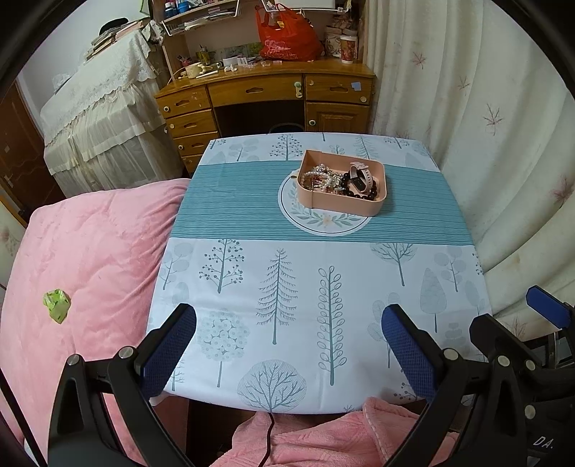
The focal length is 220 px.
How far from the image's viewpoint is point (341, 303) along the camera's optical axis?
33.2cm

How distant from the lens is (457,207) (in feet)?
1.35

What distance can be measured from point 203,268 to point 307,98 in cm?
97.6

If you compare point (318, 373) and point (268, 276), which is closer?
point (318, 373)

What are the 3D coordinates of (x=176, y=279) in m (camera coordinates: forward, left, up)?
(0.374, 0.205, -0.066)

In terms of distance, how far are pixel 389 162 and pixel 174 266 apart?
55.2 cm

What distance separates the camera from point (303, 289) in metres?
0.35

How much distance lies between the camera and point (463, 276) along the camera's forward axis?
1.075ft

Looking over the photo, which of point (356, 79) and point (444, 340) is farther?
point (356, 79)

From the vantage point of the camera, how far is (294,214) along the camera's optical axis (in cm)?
42.9

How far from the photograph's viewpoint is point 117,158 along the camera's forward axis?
110.6 cm

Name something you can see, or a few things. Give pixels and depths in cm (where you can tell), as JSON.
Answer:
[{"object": "wooden desk", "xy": [266, 93], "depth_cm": 91.9}, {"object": "pink tray", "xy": [338, 207], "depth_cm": 41.3}, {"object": "table", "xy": [252, 223], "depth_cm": 42.5}, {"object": "dark bead bracelet", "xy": [374, 187]}, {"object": "red bag", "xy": [288, 36]}, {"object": "pink watch", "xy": [359, 176]}]

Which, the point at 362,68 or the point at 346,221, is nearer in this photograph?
the point at 346,221

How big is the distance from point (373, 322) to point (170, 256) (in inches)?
15.36

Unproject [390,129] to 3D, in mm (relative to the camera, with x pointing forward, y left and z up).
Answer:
(728, -415, 454)

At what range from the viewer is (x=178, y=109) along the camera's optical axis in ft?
3.17

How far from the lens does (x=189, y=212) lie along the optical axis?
1.494ft

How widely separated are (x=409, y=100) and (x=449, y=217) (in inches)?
19.25
